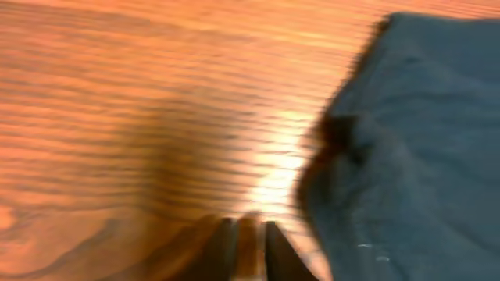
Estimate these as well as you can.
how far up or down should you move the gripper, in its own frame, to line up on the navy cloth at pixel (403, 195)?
3 mm up relative to the gripper axis.
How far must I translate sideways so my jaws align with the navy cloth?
67 mm to the right.
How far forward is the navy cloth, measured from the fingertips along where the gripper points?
17 mm from the fingertips.
